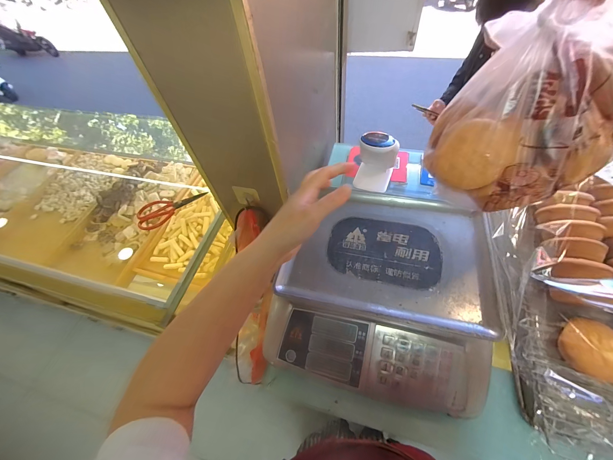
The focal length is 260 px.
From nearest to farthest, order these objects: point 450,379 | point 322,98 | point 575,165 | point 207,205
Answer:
point 575,165 → point 450,379 → point 322,98 → point 207,205

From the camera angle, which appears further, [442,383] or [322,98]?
[322,98]

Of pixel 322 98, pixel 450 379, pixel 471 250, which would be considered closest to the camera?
pixel 450 379

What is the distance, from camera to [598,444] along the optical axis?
328 millimetres

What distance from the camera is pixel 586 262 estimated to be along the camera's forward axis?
1.269 feet

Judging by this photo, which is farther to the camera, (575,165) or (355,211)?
(355,211)

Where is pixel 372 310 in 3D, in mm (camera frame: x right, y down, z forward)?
(99, 120, 384)

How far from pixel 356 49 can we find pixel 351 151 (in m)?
0.315

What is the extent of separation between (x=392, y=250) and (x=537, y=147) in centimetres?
24.2

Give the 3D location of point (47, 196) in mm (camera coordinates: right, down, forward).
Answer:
(-1111, -141, 1102)

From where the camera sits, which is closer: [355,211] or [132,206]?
[355,211]

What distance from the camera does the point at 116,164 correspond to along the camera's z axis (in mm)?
1187

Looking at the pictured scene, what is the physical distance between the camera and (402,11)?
0.694 meters

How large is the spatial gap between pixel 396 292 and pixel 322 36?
556mm

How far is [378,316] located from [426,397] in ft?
0.456

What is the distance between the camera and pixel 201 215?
37.16 inches

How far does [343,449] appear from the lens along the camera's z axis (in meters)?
0.425

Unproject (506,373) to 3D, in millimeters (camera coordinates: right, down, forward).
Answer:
(329, 236, 423)

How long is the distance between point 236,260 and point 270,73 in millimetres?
390

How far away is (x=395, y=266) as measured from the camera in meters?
0.434

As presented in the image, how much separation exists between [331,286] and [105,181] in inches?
47.35

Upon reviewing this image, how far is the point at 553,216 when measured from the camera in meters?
0.460

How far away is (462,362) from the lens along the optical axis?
0.376m
